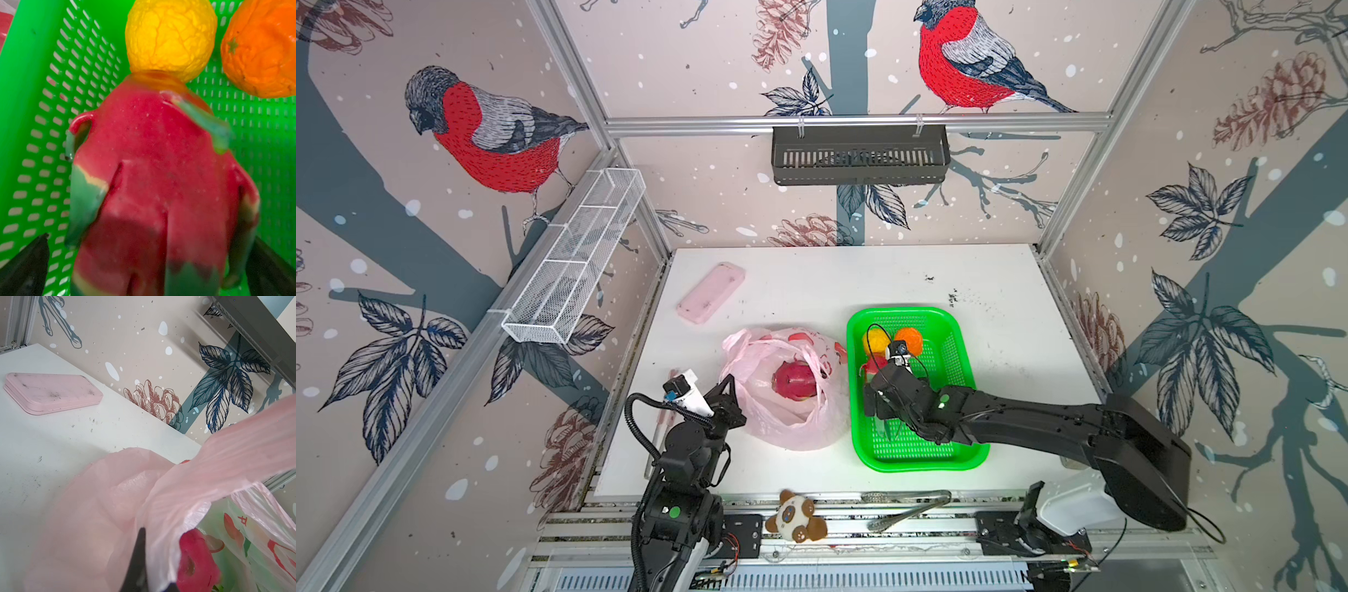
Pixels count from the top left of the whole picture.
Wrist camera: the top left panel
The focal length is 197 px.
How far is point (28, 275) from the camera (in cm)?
7.8
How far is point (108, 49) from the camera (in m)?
0.162
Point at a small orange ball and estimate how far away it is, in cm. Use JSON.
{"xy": [285, 36], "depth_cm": 11.1}
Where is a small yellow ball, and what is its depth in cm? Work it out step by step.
Pixel: (170, 29)
Endpoints: (127, 21), (215, 39)
Size in the image = √((215 - 127)² + (39 - 21)²) = 90 px
Physical size ≈ 6.3 cm
Distance = focal length · physical size / size in the image = 197 · 6.3 / 90 = 13.8 cm
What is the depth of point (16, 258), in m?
0.076
